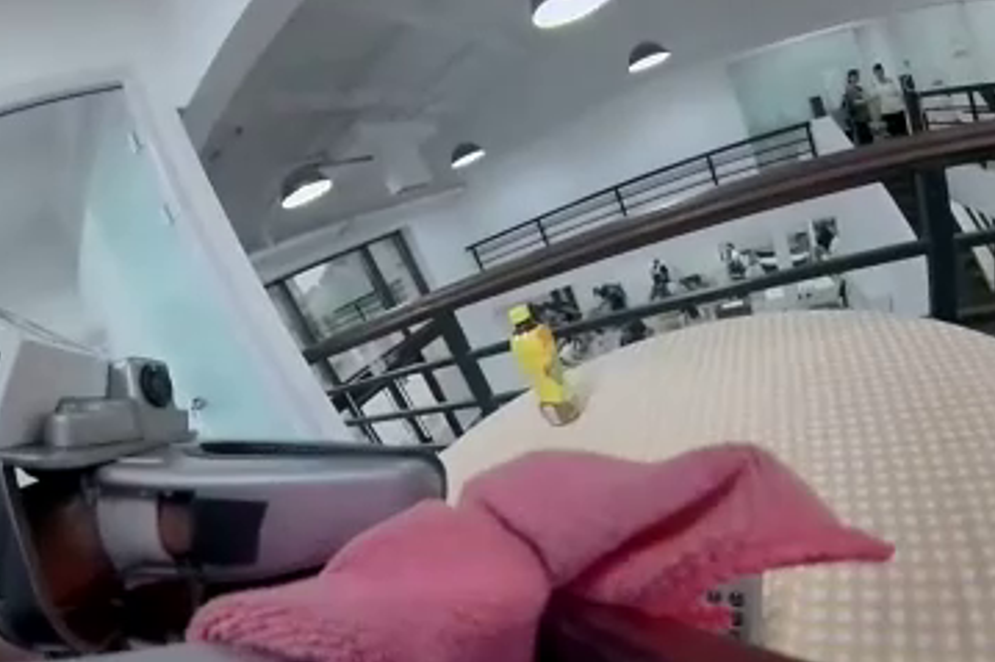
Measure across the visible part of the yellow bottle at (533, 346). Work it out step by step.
Real size ~ 24.9 cm
Edge pixels: (514, 307), (569, 418)
Size in the image = sqrt((569 - 514)**2 + (418 - 307)**2) = 124 px
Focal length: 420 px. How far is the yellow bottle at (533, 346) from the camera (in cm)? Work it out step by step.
Depth = focal length * real size / size in the image = 420 * 24.9 / 124 = 84.3 cm
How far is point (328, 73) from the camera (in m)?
4.765
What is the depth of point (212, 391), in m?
2.352
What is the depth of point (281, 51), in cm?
392.9
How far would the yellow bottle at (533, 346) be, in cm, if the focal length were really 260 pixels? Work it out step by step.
Depth = focal length * real size / size in the image = 260 * 24.9 / 124 = 52.2 cm
